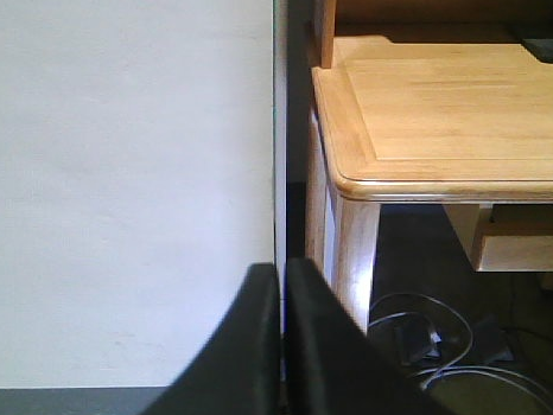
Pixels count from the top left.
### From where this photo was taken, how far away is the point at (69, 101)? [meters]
0.798

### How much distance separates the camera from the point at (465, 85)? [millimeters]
728

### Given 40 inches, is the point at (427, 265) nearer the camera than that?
nope

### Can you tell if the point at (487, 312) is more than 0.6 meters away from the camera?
yep

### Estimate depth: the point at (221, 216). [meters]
0.909

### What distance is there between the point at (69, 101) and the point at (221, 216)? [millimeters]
277

